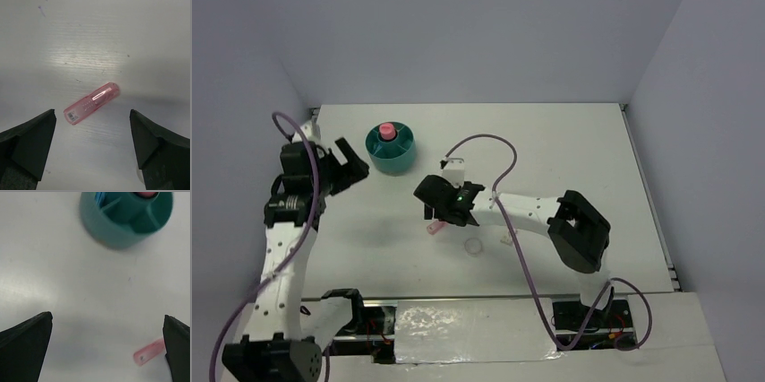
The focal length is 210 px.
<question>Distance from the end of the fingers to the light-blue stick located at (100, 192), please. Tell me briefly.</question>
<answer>roughly 270 mm</answer>
